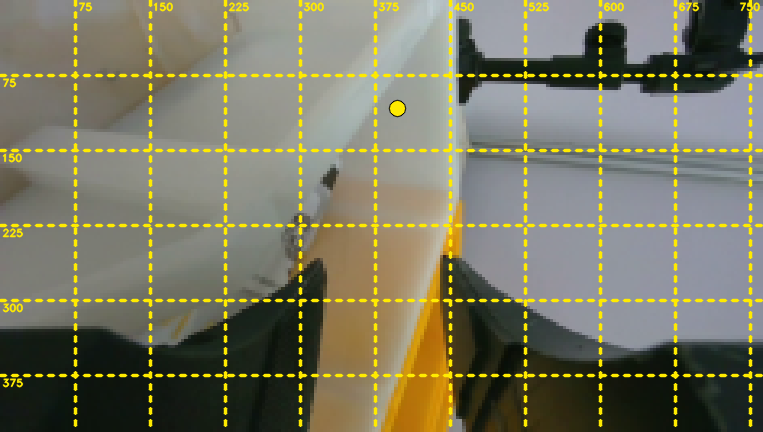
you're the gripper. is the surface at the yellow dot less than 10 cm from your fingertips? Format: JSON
{"value": true}

